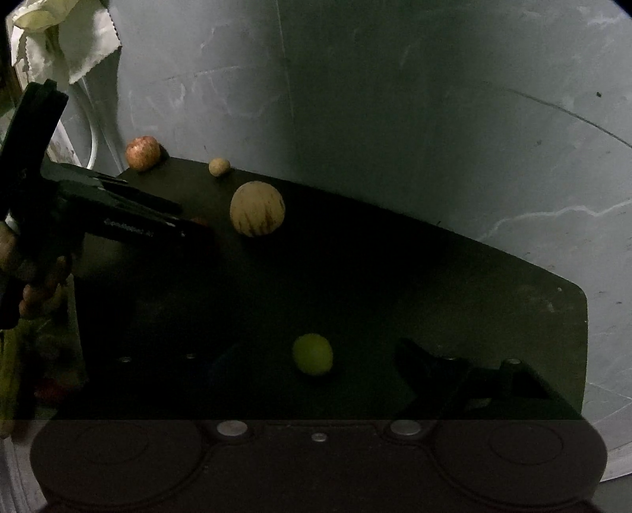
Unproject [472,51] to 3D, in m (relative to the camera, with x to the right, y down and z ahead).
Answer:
(0.108, -0.156, 0.144)

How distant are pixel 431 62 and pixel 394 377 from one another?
229 millimetres

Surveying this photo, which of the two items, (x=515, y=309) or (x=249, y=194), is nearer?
(x=515, y=309)

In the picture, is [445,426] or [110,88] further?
[110,88]

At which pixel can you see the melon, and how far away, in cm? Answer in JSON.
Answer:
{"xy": [257, 214], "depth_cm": 25.0}

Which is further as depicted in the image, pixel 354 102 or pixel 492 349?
pixel 354 102

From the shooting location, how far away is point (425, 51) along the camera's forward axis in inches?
6.44

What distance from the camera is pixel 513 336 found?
18.6cm

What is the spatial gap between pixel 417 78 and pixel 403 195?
118 millimetres

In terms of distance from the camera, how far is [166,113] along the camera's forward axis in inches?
14.51

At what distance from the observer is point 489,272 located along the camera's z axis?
22.8 centimetres

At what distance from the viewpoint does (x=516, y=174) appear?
0.19 metres

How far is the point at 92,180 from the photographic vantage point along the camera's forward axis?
0.561 feet

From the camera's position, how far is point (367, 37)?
176 millimetres

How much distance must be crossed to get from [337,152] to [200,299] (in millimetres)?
192

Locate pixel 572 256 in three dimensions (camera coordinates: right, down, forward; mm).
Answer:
(236, -15, 200)

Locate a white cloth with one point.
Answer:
[67, 40]

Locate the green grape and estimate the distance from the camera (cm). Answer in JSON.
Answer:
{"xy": [312, 354], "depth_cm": 17.4}

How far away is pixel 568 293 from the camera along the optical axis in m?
0.20

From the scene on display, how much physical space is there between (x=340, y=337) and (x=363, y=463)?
16.0 centimetres
